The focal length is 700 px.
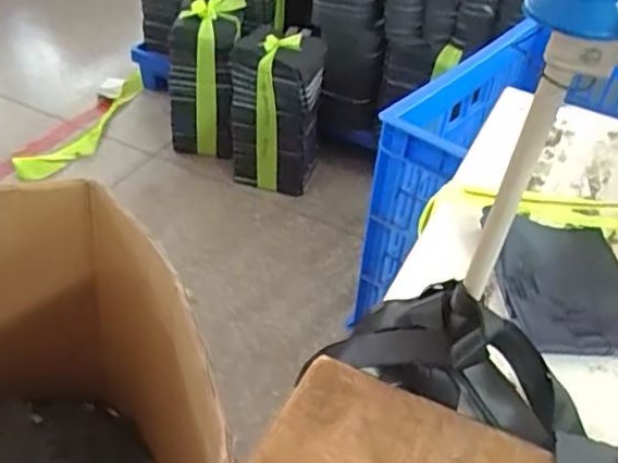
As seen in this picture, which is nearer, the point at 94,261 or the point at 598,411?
the point at 598,411

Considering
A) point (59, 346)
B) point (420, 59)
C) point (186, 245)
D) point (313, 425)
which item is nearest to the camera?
point (313, 425)

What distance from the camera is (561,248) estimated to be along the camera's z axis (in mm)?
662

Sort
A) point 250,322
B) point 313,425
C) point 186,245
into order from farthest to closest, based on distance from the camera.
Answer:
point 186,245, point 250,322, point 313,425

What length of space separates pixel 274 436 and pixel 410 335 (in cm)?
12.1

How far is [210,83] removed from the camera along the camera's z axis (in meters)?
2.00

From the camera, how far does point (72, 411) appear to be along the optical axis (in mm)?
1299

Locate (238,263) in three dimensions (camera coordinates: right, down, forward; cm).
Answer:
(-18.7, 8.6, 186.0)

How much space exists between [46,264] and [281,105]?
0.96 metres

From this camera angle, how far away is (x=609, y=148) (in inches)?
32.69

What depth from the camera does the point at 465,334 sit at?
48.9cm

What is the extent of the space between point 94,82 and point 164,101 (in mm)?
440

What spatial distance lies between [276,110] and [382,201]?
76.1 cm

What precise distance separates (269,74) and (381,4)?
33.2cm

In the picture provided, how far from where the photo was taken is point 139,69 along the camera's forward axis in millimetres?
2603

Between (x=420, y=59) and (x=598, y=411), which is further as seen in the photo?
(x=420, y=59)

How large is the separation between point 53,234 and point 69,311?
154 mm

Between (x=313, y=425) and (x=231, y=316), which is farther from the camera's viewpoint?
(x=231, y=316)

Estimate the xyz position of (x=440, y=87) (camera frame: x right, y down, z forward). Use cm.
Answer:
(22.5, -24.7, 119.6)

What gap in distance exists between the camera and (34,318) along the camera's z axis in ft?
3.65

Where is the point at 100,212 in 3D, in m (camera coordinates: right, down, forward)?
(-0.300, -0.027, 1.006)

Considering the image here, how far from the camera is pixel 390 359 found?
0.51 meters

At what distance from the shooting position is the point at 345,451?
46.7 cm
